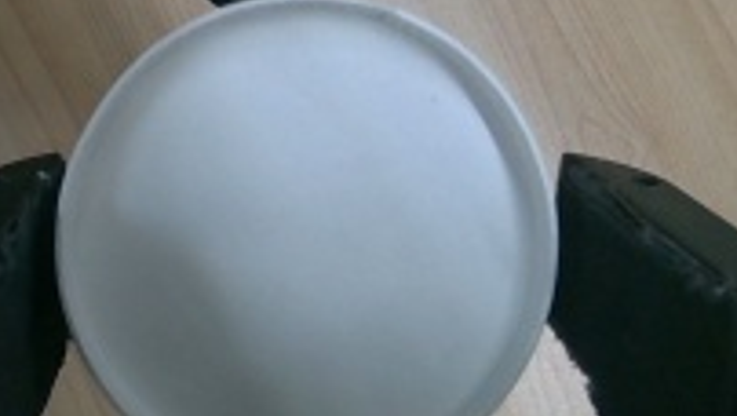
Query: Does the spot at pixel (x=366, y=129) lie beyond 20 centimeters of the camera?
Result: no
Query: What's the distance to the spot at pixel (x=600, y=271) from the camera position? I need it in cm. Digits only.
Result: 9.2
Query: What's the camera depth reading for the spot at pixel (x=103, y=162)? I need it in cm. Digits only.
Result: 8.2
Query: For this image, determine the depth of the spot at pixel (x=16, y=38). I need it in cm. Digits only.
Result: 25.1
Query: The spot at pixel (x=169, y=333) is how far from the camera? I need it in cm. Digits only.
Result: 8.4
